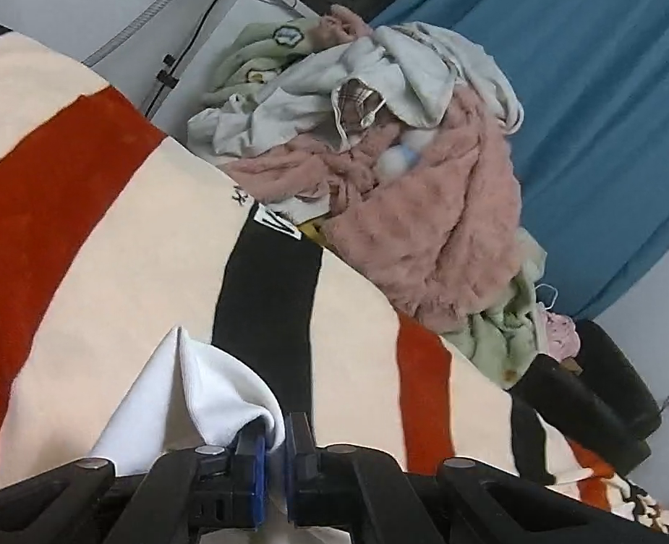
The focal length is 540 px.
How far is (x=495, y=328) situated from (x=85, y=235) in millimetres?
1182

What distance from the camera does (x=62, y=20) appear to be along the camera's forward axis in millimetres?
1292

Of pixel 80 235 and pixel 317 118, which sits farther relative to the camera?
pixel 317 118

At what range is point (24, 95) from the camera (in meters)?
0.365

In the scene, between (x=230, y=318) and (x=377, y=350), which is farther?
(x=377, y=350)

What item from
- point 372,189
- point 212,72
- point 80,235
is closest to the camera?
point 80,235

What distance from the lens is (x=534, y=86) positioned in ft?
5.137

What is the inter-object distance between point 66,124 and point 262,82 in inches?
35.67

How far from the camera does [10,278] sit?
0.256 metres

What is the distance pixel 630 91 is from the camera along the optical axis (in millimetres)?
1563

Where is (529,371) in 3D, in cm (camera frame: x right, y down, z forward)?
(48.9, 24.1, 126.9)

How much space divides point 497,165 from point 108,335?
3.457 feet

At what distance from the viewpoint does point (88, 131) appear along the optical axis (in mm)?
408

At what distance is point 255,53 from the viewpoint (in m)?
1.248

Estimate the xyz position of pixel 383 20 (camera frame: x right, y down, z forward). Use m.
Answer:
(0.151, -0.704, 1.396)

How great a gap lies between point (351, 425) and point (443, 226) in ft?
2.480

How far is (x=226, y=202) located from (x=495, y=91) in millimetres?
959

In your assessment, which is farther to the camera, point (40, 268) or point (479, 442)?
point (479, 442)

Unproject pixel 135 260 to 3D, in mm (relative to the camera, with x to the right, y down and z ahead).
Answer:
(-139, -9, 361)

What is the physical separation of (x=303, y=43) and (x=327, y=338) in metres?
0.944

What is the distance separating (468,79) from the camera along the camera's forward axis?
3.955 ft

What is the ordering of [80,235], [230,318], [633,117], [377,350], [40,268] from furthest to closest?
[633,117]
[377,350]
[230,318]
[80,235]
[40,268]

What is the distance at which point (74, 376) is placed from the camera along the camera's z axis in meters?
0.249
